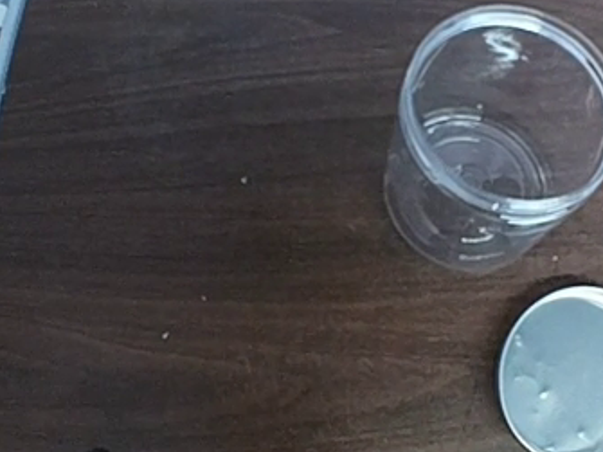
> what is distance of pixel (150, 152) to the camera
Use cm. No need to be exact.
31
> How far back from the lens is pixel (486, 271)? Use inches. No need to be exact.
11
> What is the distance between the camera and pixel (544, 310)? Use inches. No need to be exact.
11
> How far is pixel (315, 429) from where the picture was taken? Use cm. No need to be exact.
27
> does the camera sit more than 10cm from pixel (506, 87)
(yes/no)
yes
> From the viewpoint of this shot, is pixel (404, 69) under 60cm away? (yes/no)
yes
